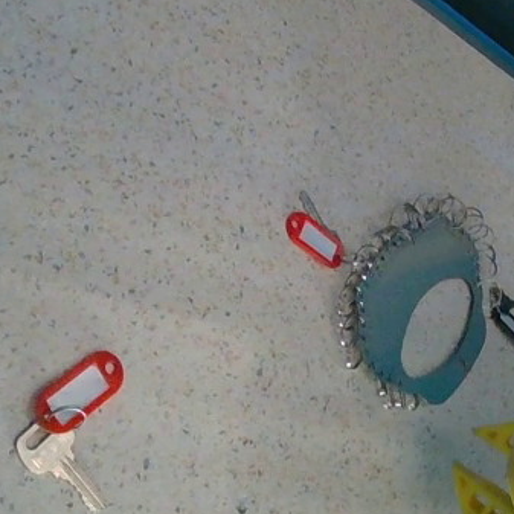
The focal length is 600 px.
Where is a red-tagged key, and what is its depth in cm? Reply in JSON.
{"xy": [63, 404], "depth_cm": 27.0}
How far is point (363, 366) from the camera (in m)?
0.390
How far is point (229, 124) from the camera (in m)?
0.369
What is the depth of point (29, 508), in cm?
25.7
